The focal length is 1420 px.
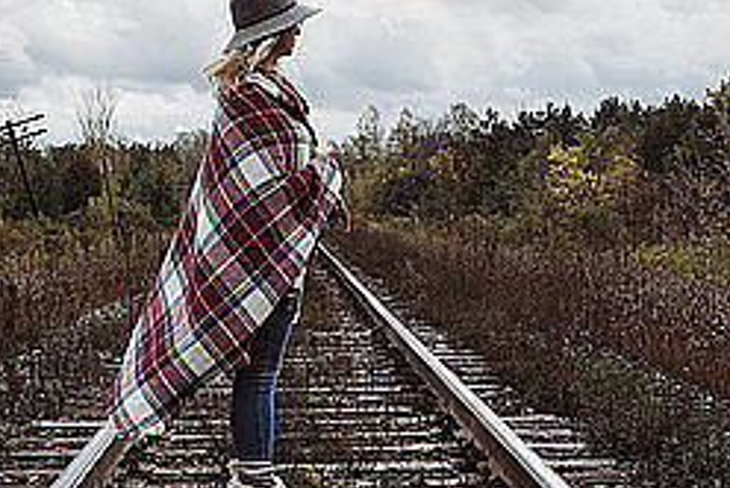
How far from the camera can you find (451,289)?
1506cm

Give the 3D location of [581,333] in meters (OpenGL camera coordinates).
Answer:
(1.61, -0.67, -10.56)

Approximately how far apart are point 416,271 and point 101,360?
8.77 m

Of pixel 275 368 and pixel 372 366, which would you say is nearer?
pixel 275 368

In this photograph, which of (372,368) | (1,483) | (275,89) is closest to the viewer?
(275,89)

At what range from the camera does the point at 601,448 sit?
6928mm

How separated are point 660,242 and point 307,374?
9209 millimetres

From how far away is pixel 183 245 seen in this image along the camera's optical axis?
5.24m

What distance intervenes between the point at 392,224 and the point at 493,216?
8.08m

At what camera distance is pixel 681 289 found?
37.5ft

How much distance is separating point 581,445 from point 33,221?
21375 mm

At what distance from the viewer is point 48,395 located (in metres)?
8.60

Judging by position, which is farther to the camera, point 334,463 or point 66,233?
point 66,233

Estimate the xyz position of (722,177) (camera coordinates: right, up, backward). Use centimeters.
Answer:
(365, 68, -1454)

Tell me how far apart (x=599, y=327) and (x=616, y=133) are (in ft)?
70.7

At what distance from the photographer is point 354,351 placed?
1115cm

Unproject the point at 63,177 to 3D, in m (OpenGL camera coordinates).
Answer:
(-7.69, 1.69, -35.98)

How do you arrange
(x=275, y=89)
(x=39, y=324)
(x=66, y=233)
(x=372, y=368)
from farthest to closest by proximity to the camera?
(x=66, y=233), (x=39, y=324), (x=372, y=368), (x=275, y=89)

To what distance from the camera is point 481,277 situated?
49.0 feet

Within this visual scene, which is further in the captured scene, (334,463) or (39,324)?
(39,324)

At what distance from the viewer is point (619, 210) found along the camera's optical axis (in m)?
22.9

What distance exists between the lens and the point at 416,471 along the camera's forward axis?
21.0ft

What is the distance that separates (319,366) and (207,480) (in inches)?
150
